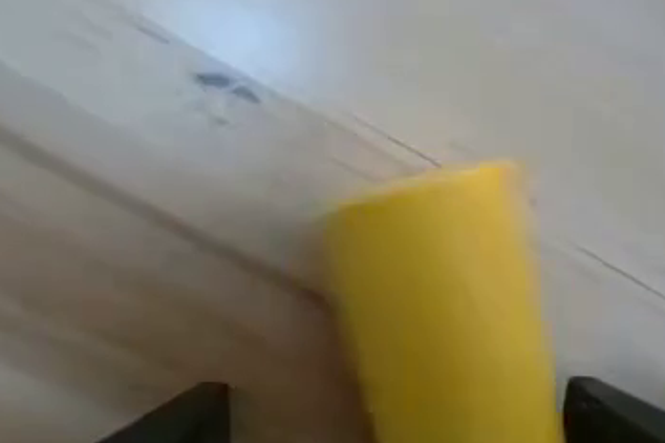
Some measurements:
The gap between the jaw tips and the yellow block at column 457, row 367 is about 2.3 centimetres.
